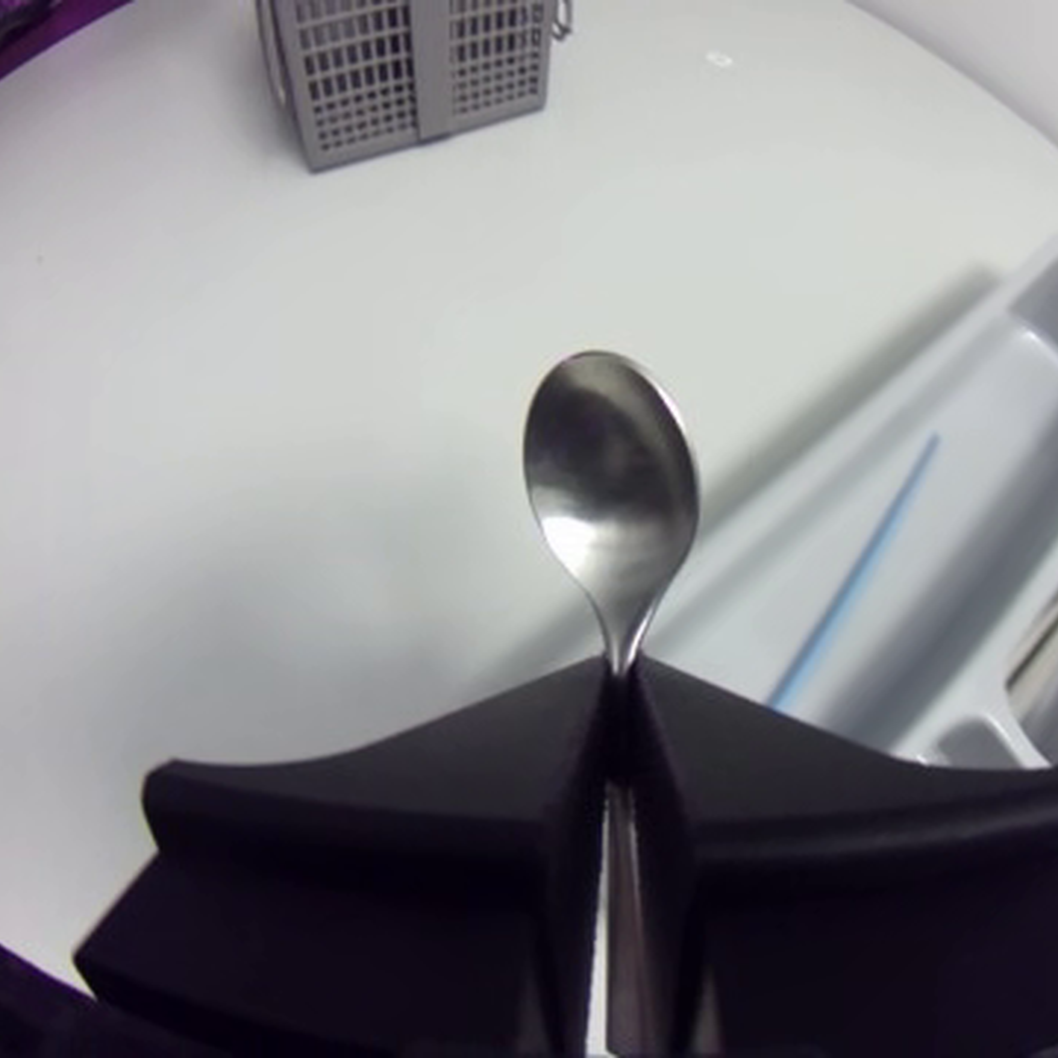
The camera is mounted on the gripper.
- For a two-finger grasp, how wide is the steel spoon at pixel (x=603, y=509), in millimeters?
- 25 millimeters or so.
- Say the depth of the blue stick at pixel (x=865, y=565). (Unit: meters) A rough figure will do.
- Estimated at 0.24 meters.
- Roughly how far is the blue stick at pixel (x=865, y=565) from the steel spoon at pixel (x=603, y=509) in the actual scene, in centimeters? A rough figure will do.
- ~17 centimeters
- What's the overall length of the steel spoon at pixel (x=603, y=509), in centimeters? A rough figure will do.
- Looks like 4 centimeters.
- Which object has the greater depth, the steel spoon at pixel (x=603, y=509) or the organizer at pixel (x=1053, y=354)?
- The organizer, it's more distant.
